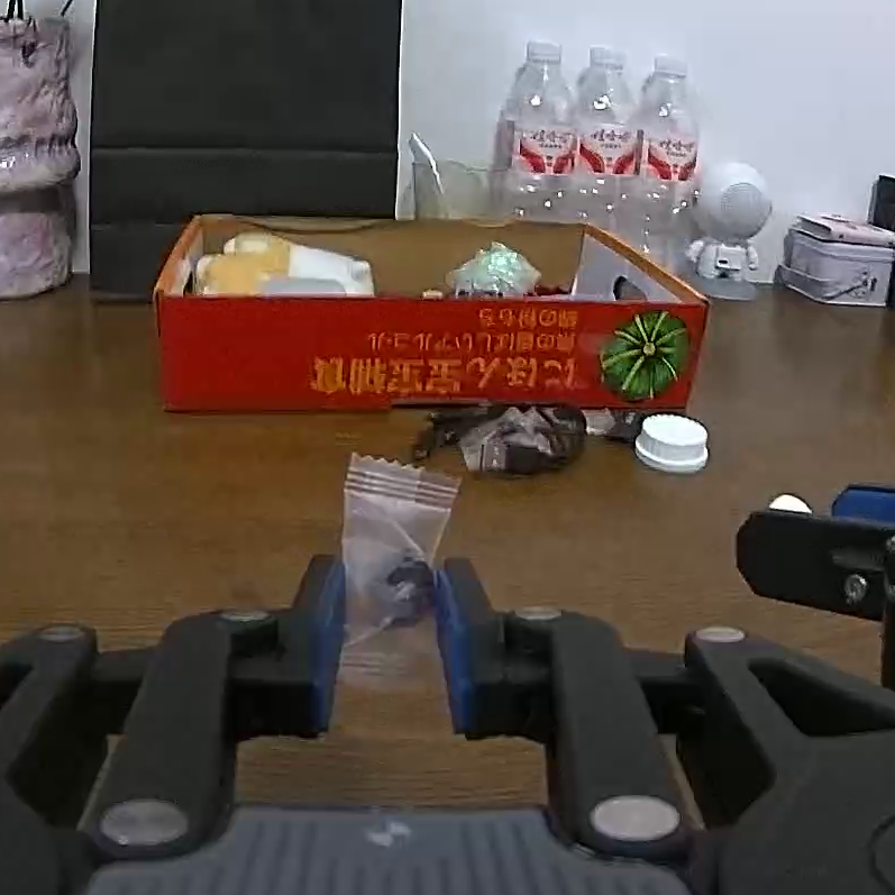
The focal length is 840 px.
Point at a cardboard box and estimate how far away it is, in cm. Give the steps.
Pixel: (619, 340)
Opposite edges: (156, 313), (706, 313)
Apparent span = 706 − 156 = 550 px
Real span ≈ 32.4 cm
Depth = focal length × real span ÷ apparent span = 840 × 32.4 ÷ 550 = 49.5 cm
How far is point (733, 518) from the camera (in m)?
0.390
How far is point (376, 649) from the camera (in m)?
0.154
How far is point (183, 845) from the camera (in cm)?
5.6
